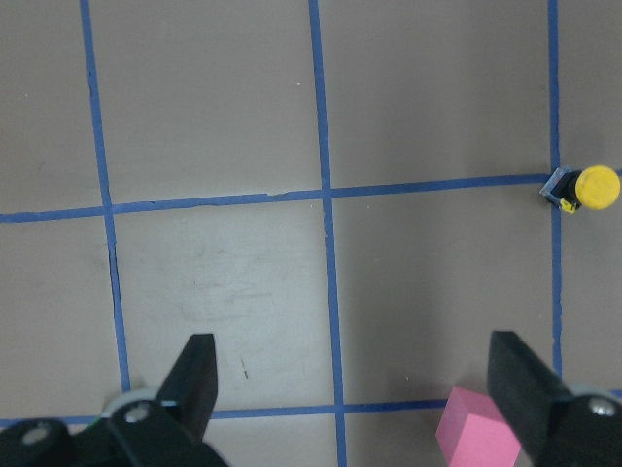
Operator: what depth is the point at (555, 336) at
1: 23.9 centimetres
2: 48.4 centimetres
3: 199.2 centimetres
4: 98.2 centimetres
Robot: 2
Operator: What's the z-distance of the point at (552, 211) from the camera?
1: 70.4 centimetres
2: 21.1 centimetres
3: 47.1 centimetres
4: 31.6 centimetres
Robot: 3
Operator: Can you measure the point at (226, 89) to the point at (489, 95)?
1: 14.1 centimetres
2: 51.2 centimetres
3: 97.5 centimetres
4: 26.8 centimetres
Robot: 4
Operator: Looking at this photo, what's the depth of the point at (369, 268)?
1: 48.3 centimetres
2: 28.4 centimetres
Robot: 1
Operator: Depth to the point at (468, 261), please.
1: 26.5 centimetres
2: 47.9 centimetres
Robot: 2
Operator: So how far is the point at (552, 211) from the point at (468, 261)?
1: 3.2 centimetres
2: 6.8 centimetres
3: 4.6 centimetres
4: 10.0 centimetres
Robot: 4
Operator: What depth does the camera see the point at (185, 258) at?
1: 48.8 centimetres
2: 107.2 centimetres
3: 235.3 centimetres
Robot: 1
